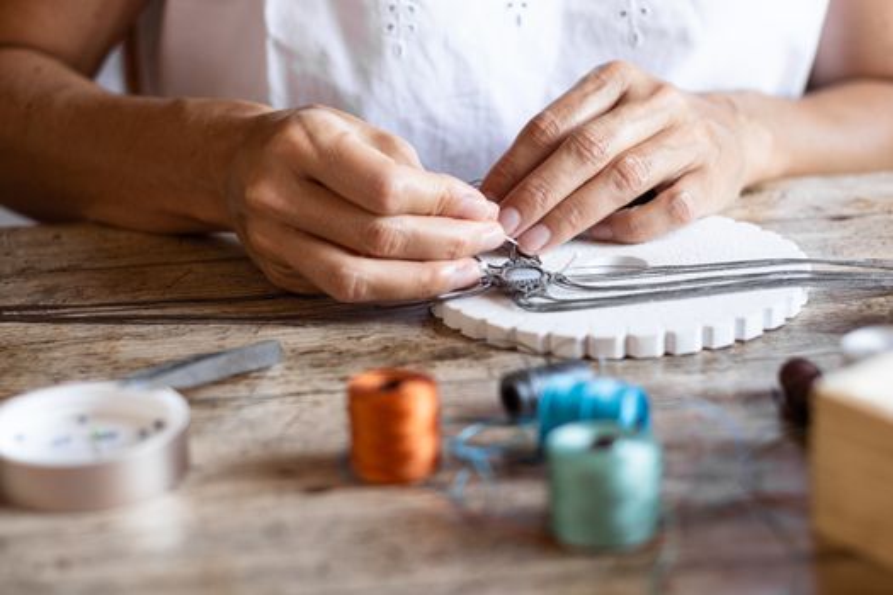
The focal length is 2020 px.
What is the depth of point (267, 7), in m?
0.98
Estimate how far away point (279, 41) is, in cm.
98.3
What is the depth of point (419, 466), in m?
0.67
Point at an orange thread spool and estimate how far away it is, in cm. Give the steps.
Pixel: (393, 425)
Opposite edges: (390, 369), (398, 481)
Apparent size = √((398 - 390)² + (481 - 369)²) = 112 px
Actual size ≈ 3.7 cm
Depth = focal length · actual size / apparent size = 2020 · 3.7 / 112 = 66.7 cm
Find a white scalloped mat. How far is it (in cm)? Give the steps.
Pixel: (648, 317)
Opposite edges: (451, 327), (805, 289)
Apparent size = √((805 - 451)² + (327 - 289)²) = 356 px
Actual size ≈ 13.7 cm
Depth = focal length · actual size / apparent size = 2020 · 13.7 / 356 = 77.7 cm
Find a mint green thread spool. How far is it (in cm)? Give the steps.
Pixel: (604, 485)
Opposite edges: (589, 422), (618, 548)
Apparent size = √((618 - 589)² + (548 - 422)²) = 129 px
Actual size ≈ 4.0 cm
Depth = focal length · actual size / apparent size = 2020 · 4.0 / 129 = 62.6 cm
